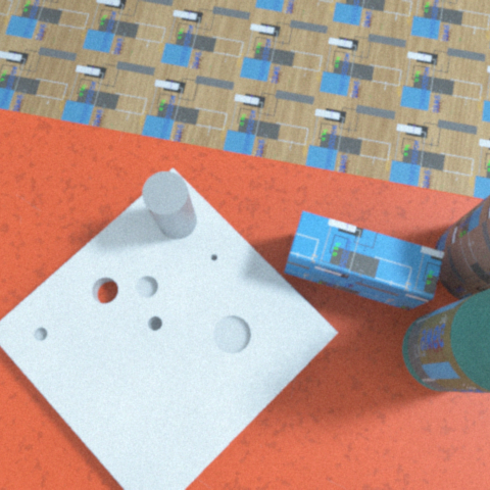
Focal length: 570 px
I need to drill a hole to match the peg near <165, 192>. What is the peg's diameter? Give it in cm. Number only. 2.9
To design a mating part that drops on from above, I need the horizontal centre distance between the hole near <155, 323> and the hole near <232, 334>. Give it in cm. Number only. 5.5
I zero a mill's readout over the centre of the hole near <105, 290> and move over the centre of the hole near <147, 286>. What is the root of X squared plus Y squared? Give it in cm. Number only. 3.0
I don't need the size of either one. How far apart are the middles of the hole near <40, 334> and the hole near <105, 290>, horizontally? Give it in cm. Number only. 5.4
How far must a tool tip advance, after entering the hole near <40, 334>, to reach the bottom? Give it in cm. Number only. 0.8
